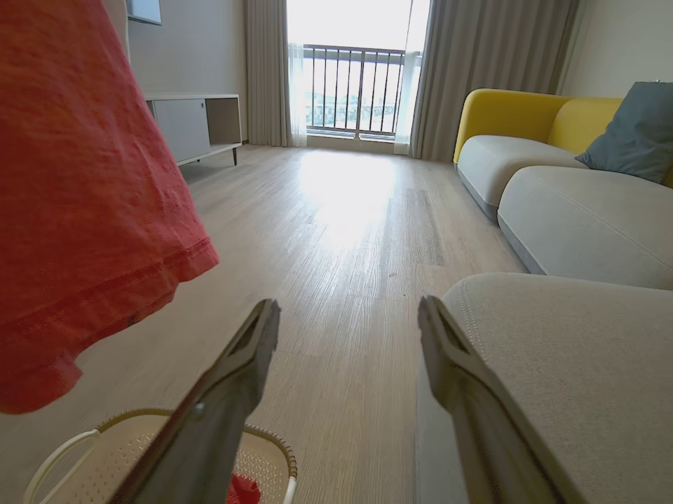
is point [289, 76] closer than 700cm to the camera yes
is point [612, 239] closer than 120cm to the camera yes
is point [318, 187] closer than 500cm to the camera yes
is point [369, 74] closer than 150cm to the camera no
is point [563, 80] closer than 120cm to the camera no
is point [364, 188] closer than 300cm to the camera yes
